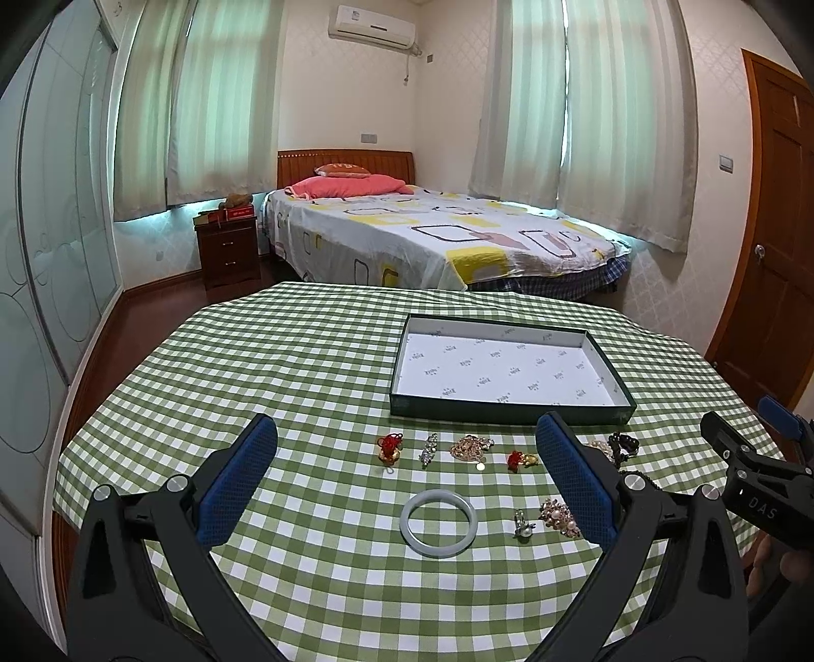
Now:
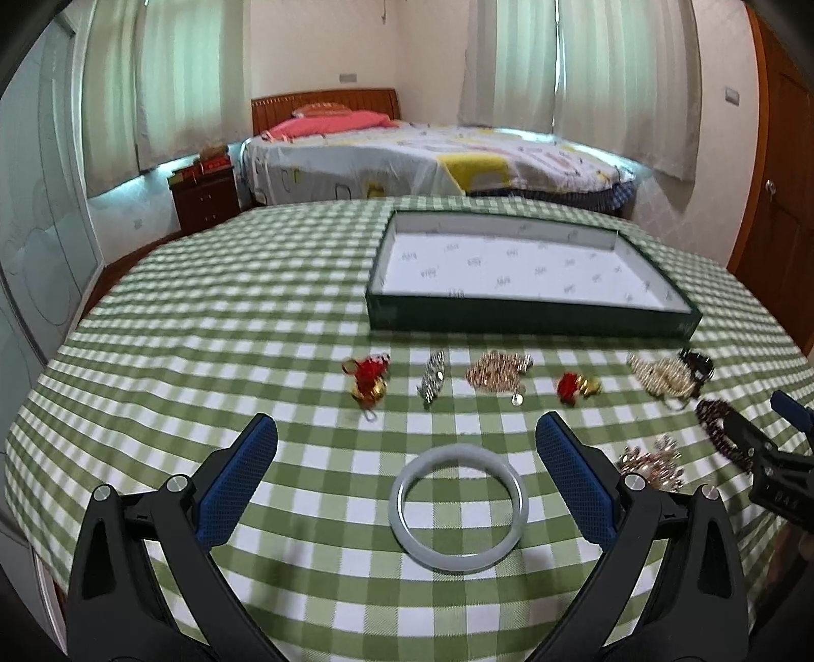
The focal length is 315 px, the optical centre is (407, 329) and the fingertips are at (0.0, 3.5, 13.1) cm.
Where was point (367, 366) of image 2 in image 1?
[389, 440]
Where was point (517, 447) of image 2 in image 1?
[475, 494]
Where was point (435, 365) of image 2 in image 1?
[430, 442]
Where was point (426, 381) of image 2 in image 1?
[424, 452]
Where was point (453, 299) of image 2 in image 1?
[446, 400]
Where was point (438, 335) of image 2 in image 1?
[434, 421]
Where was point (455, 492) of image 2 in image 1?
[437, 515]
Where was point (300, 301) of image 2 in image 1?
[339, 387]
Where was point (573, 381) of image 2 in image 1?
[518, 456]
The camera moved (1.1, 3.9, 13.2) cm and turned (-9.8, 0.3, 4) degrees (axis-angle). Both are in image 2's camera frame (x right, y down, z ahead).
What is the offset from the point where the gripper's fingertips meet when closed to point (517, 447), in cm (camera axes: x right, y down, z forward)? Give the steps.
In image 1: (475, 494)
Lens distortion: too large to triangulate
Depth ≈ 16.6 cm
Right of the camera ≈ 6.4 cm
Down from the camera ≈ 6.9 cm
Offset = (right, down, depth) - fingertips = (6.4, 6.9, 16.6) - (0.0, 3.5, 13.1) = (6.4, 3.4, 3.5) cm
Would the fingertips close on that exact spot? no
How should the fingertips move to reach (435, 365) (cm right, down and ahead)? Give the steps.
In image 1: (430, 442)
Lens distortion: too large to triangulate
Depth ≈ 20.9 cm
Right of the camera = (x - centre x) × depth / focal length = (435 - 407) × 20.9 / 315 = 1.9 cm
Down from the camera = (y - centre y) × depth / focal length = (365 - 329) × 20.9 / 315 = 2.4 cm
Offset = (right, down, depth) - fingertips = (1.9, 2.4, 20.9) - (0.0, 3.5, 13.1) = (1.9, -1.1, 7.8) cm
Would the fingertips close on that exact spot? no
